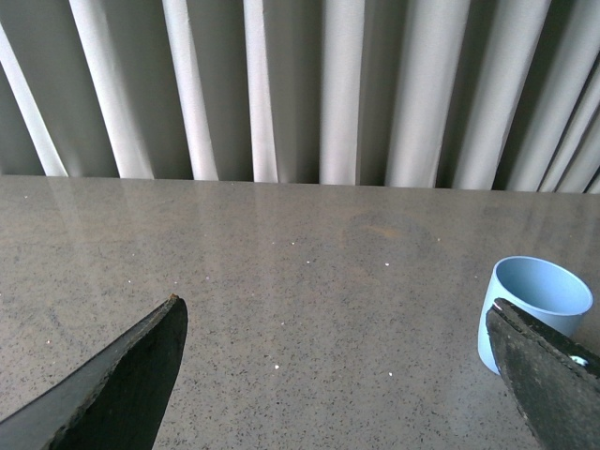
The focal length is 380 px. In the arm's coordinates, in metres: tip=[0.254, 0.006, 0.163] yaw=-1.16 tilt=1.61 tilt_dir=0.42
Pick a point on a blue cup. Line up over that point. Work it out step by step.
Blue cup: at (536, 285)
Going straight down, the gripper lands: below the picture
Gap right in the picture: about 0.226 m
Gap up in the picture: about 0.217 m
Picture right, in the arm's axes = (cos(yaw), sin(yaw)) = (cos(-1.16), sin(-1.16)) = (0.399, -0.917)
Picture up, in the arm's axes = (-sin(yaw), cos(yaw)) = (0.917, 0.399)
Move = gap right * picture right + gap up * picture up = 0.226 * (0.399, -0.917) + 0.217 * (0.917, 0.399) = (0.289, -0.121) m
New position = tip + move = (0.254, 0.006) + (0.289, -0.121) = (0.543, -0.115) m
Distance to move = sqrt(0.289^2 + (-0.121)^2) = 0.313 m
Lined up before the move (within 0.02 m)? 0.313 >= 0.02, so no
